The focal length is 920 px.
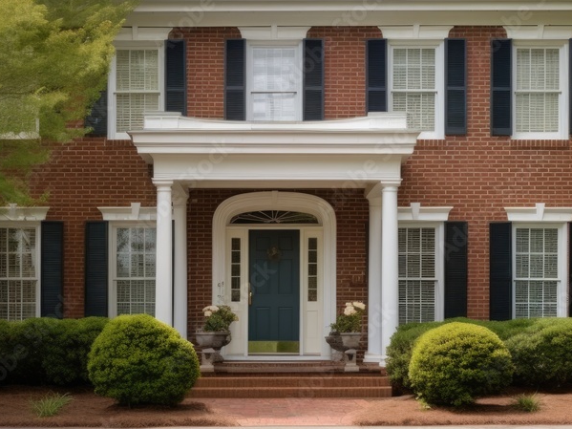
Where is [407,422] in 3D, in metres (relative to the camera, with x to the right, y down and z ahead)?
(1.62, 2.79, 12.42)

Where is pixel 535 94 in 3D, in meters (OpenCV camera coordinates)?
(4.58, -2.21, 16.95)

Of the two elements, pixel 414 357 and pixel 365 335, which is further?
pixel 365 335

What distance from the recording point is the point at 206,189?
55.4ft

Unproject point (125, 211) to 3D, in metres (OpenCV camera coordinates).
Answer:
(-2.91, -0.05, 16.63)

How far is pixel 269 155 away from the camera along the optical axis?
15.0m

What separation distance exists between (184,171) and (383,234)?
3.44 metres

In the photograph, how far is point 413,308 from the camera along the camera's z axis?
55.4 feet

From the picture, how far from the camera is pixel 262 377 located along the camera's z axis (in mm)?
15118

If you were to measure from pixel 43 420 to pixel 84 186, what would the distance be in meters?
5.51

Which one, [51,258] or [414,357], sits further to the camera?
[51,258]

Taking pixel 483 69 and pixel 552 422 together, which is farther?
pixel 483 69

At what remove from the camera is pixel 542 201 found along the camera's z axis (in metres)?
16.9

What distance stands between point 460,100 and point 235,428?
7.83m

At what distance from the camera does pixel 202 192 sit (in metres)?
16.9

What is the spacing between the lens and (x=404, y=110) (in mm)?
16840

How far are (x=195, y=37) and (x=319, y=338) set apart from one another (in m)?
5.99

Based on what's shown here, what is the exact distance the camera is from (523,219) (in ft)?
55.1

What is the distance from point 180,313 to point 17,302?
325cm

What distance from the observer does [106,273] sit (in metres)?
16.6

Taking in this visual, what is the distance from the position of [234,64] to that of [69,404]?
6743mm
